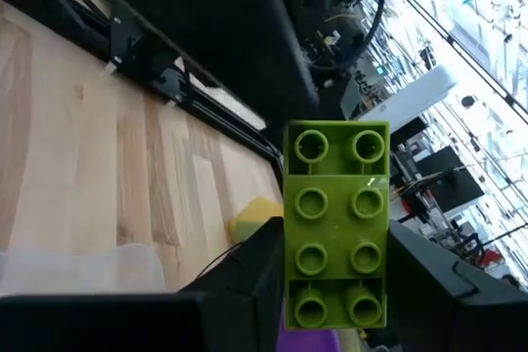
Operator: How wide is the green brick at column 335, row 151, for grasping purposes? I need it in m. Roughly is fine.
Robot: I'd put it at 0.03 metres.
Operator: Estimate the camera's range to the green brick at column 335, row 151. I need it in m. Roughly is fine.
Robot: Close to 0.10 metres.
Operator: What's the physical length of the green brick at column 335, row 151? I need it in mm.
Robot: Roughly 63 millimetres at its longest.
